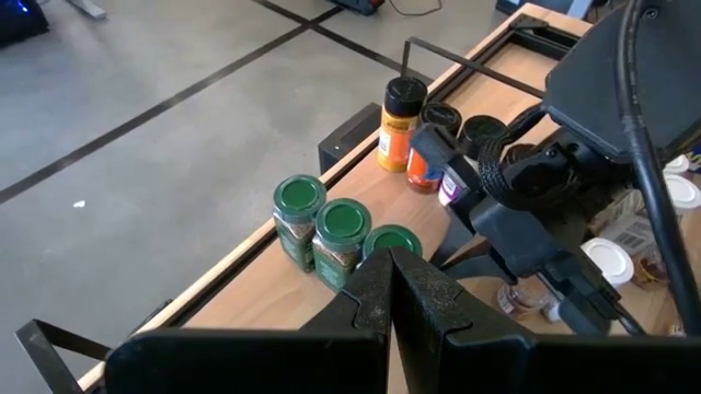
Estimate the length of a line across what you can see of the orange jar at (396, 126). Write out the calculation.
Real size ≈ 11.5 cm
Endpoints: (385, 168), (410, 77)
Size in the image = √((410 - 385)² + (168 - 77)²) = 94 px
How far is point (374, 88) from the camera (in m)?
1.93
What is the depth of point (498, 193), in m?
0.19
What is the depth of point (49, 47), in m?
2.15
